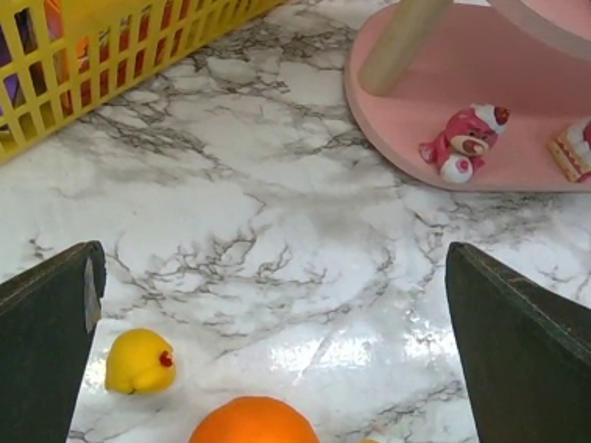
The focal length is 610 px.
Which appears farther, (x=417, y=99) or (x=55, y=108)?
(x=417, y=99)

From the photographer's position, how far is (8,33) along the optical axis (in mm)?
284

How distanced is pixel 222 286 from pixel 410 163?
6.63 inches

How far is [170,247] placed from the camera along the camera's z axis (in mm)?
418

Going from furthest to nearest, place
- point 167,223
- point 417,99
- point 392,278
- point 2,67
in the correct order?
point 417,99
point 392,278
point 167,223
point 2,67

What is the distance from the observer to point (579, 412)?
0.266 ft

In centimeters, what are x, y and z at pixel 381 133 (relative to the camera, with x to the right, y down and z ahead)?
(6.5, -6.7, 46.3)

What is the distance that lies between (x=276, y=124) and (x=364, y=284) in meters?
0.14

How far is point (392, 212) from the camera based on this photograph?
473 millimetres

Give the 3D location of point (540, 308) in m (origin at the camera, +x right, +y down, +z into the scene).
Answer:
(0.040, 0.014, 0.101)

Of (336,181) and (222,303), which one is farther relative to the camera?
(336,181)

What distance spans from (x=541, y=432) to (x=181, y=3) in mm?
352

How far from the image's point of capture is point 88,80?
38.3 cm

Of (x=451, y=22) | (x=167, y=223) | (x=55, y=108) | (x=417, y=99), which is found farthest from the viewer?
(x=451, y=22)

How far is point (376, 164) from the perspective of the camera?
485 mm

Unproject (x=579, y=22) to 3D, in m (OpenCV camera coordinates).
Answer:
(0.152, -0.107, 0.319)

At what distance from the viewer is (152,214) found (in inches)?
16.67

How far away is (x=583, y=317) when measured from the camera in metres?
0.10

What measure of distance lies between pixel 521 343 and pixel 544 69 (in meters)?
0.50

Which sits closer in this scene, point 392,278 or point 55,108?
point 55,108

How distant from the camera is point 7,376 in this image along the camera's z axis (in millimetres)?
104

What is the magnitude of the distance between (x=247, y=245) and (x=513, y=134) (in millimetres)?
239
